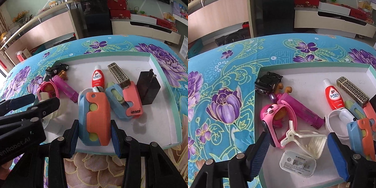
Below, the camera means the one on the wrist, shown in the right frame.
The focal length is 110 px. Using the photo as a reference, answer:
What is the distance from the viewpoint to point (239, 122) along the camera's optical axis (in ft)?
0.651

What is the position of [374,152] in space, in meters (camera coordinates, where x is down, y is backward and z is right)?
(0.078, -0.100, 0.124)

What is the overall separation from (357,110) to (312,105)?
90 mm

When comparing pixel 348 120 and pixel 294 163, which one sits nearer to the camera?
pixel 294 163

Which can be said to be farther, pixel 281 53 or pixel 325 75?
pixel 281 53

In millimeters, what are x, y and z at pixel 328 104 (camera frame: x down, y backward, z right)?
(19, -206, 89)

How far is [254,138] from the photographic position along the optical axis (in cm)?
15.0

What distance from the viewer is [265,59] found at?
29.4cm

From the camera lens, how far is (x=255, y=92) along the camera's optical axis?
0.203 m

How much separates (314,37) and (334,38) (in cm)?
8.1

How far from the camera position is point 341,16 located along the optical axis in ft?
3.433

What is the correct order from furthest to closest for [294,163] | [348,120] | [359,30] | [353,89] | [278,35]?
[359,30] → [278,35] → [353,89] → [348,120] → [294,163]

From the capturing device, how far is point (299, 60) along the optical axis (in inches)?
11.35

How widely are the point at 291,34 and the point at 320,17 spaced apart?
1043mm

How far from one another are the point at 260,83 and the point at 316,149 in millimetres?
137

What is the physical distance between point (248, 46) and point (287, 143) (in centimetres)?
31.5

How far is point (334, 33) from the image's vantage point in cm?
129.5

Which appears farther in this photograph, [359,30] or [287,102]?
[359,30]

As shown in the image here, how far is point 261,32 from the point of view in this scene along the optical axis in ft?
4.292

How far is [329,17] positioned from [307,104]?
136.2 centimetres

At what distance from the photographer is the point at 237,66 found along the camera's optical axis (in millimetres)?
286

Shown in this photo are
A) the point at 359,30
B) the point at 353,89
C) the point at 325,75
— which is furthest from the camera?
the point at 359,30

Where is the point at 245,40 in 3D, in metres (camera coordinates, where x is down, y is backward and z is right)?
(-0.192, -0.361, -0.137)
